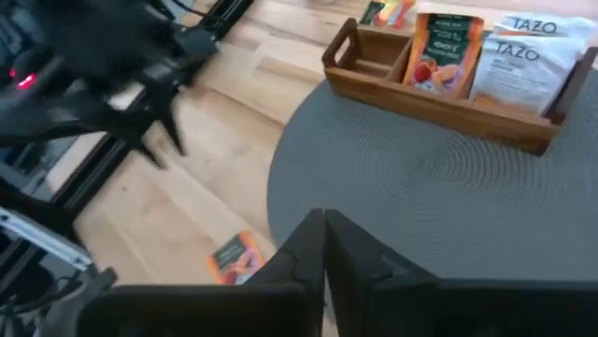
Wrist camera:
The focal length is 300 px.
Compute the depth of pixel (335, 137) in camera coordinates. Report lengths in cm.
Answer:
38.4 centimeters
Compute the depth of pixel (214, 30) in camera coordinates. Report lengths in cm.
Answer:
58.1 centimeters
Compute the depth of pixel (519, 260) in camera coordinates. Report lengths in cm.
Answer:
25.6 centimeters
Compute the depth of pixel (355, 176) in camera coordinates. Report lengths in cm.
Answer:
35.1 centimeters
Compute the depth of pixel (461, 55) in camera coordinates. Report lengths in cm.
Answer:
30.3 centimeters
Compute the depth of pixel (505, 135) in camera coordinates. Report lengths in cm.
Answer:
28.5 centimeters
Give an estimate of the distance between pixel (519, 260) and pixel (565, 210). Report lengths in cm.
Answer:
6.0 centimeters
Pixel (565, 210) — depth? Report lengths in cm.
Answer:
25.8 centimeters
